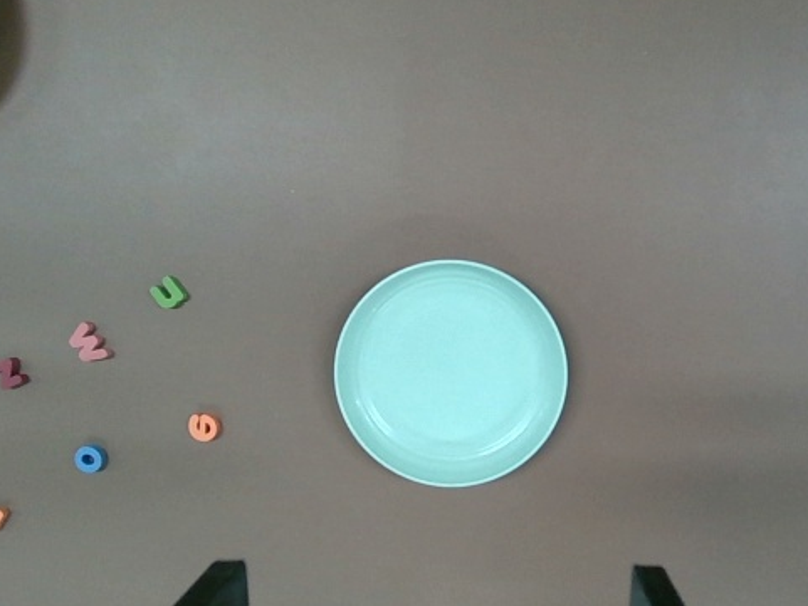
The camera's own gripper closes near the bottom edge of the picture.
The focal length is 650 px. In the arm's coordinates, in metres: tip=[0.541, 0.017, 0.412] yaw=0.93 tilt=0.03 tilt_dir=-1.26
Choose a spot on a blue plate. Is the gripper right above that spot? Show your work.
Blue plate: at (452, 353)
Spot straight below the gripper: (480, 344)
Offset right in the picture ≈ -0.025 m
Offset up in the picture ≈ -0.007 m
Picture right, in the arm's axes = (cos(yaw), sin(yaw)) = (cos(0.93), sin(0.93)) = (0.598, 0.802)
Picture up, in the arm's axes = (-sin(yaw), cos(yaw)) = (-0.802, 0.598)
Move = offset right · picture right + offset up · picture up = -0.025 · (0.598, 0.802) + (-0.007) · (-0.802, 0.598) = (-0.009, -0.024) m
Goal = tip + move = (0.541, 0.017) + (-0.009, -0.024) = (0.532, -0.007) m
Length of the move = √((-0.009)² + (-0.024)²) = 0.026 m
Lined up (within 0.02 m)? 0.026 ≥ 0.02, so no
